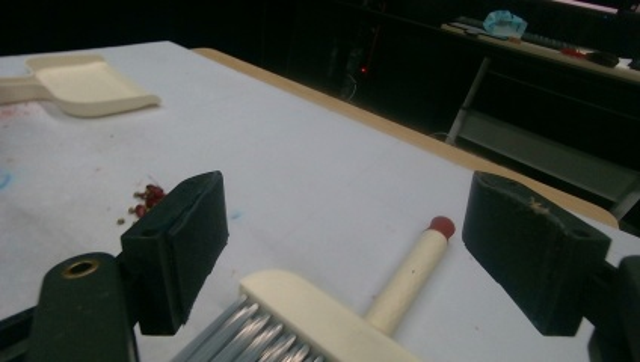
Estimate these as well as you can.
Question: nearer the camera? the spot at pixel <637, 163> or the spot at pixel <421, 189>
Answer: the spot at pixel <421, 189>

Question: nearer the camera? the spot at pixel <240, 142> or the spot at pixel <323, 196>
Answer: the spot at pixel <323, 196>

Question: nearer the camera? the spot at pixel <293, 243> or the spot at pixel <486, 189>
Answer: the spot at pixel <486, 189>

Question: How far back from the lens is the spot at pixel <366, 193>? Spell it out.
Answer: three hundred thirty-seven millimetres

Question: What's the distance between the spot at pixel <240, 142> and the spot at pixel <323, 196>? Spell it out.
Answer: one hundred twenty-six millimetres

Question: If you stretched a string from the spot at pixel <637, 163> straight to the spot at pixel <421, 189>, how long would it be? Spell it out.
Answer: one thousand four hundred fifty-eight millimetres

